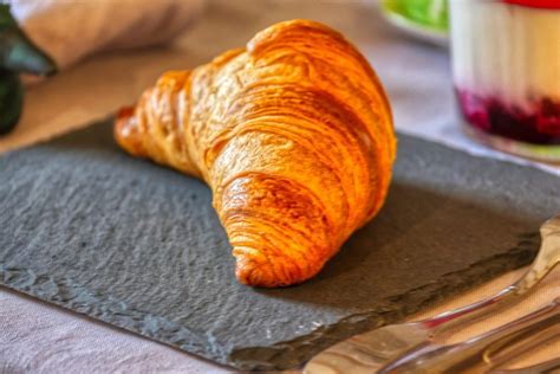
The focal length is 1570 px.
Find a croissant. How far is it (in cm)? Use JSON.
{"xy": [275, 146], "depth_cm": 64.0}
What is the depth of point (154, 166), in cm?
75.6
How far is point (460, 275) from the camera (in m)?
0.632
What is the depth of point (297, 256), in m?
0.614
